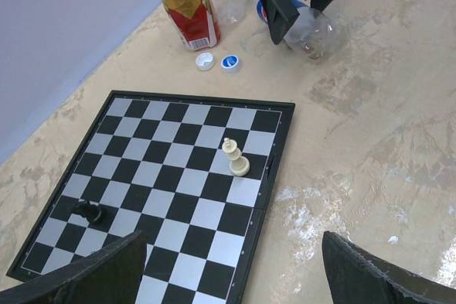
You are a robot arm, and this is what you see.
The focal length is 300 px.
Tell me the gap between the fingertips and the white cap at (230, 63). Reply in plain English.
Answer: The gap from the gripper tips to the white cap at (230, 63) is around 40.0 cm.
